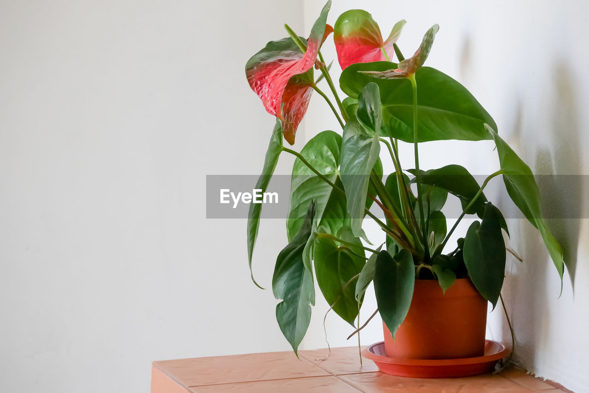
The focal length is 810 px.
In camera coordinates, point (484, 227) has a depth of 92 cm.
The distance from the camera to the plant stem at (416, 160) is 94 cm.
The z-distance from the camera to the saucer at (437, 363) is 92 cm.
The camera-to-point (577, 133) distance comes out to 91 cm.
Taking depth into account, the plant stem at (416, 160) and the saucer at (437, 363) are 23 cm apart.
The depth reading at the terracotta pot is 93 cm.
